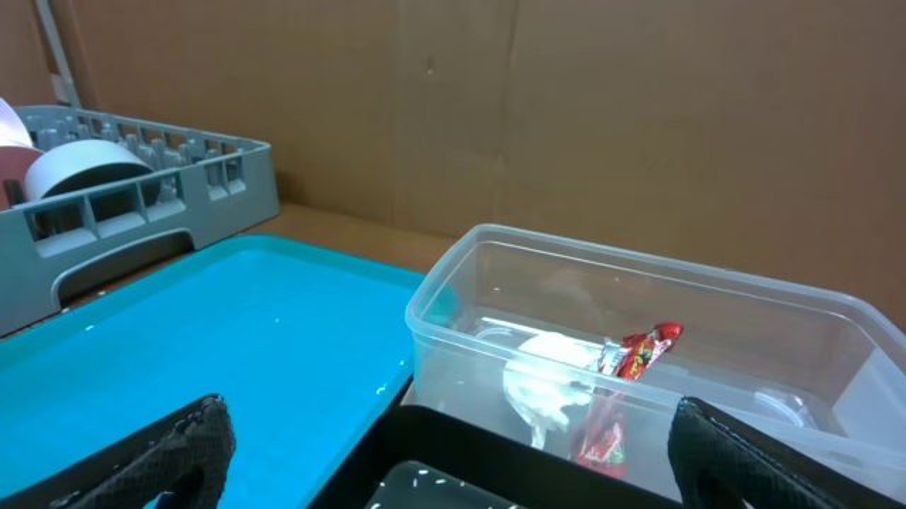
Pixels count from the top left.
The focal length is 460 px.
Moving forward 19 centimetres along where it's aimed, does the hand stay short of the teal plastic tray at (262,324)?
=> yes
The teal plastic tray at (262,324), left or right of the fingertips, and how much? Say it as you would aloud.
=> left eighteen centimetres
